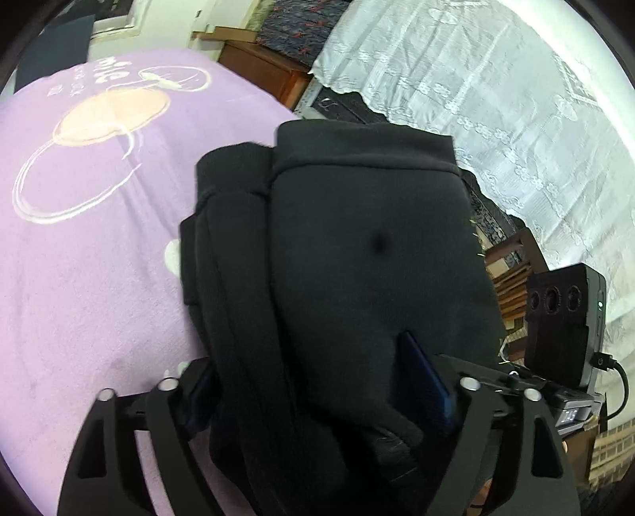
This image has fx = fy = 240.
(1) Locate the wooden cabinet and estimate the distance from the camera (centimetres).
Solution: (x=266, y=68), 76.0 cm
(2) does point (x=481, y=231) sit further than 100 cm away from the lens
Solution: No
